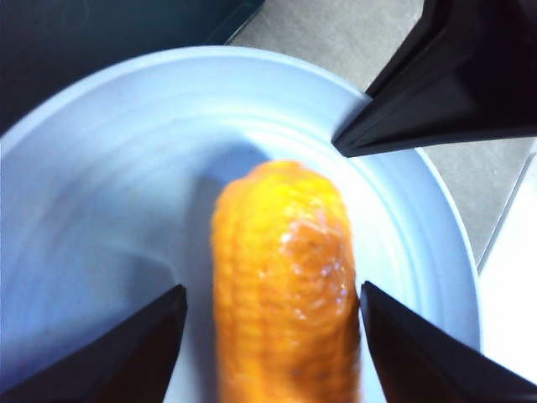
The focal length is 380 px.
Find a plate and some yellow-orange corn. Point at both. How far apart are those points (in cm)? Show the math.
Plate: at (101, 168), depth ≈ 12.3 cm
Yellow-orange corn: at (285, 278), depth ≈ 10.8 cm
Offset in the image plane ≈ 6.7 cm
Depth offset = 12.3 − 10.8 = 1.5 cm
Distance = √(offset in the image plane² + depth offset²) = √(6.7² + 1.5²) = 6.9 cm
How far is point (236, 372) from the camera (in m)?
0.112
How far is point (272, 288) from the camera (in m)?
0.108
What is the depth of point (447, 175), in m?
0.317
